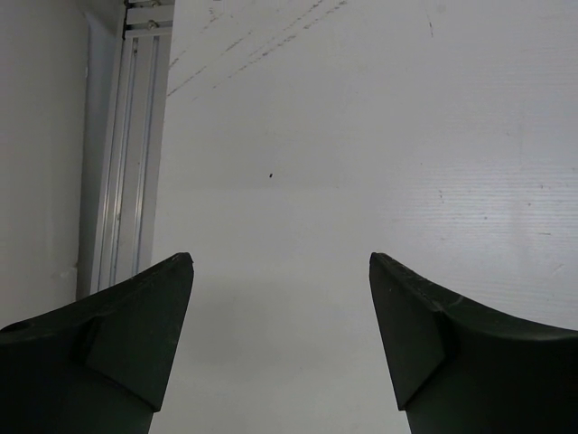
Q1. Please report the distance between the lens and the spot at pixel (435, 44).
A1. It's 14.1 inches away.

Q2. Which of the spot at pixel (462, 416) and the spot at pixel (247, 75) is at the greater distance from the camera?
A2. The spot at pixel (247, 75), by depth.

Q3. Is it more than 10 inches from the camera to the spot at pixel (55, 86)? Write 1 for yes and 0 for no.
A3. 1

Q4. How far does the spot at pixel (241, 14) lie from the point of view of this shot?
A4. Roughly 15.9 inches.

Q5. Estimate how far from the lens the spot at pixel (439, 39) is.
A5. 14.1 inches, roughly.

Q6. How far does the spot at pixel (447, 34) sit from the spot at pixel (247, 75)?
A6. Around 8.4 inches, point to point.

